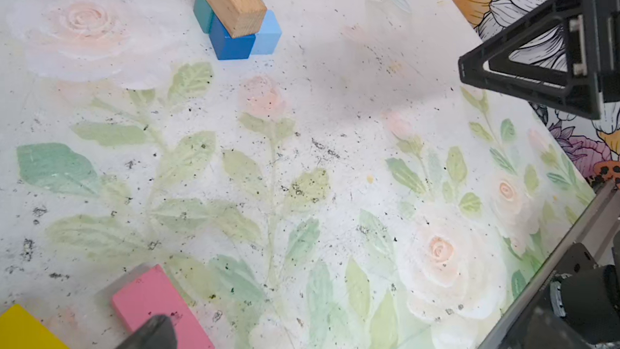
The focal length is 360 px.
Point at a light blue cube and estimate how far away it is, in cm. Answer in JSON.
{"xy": [267, 34], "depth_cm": 35.5}
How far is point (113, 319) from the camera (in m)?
0.214
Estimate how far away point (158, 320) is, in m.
0.089
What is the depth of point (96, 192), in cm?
24.2
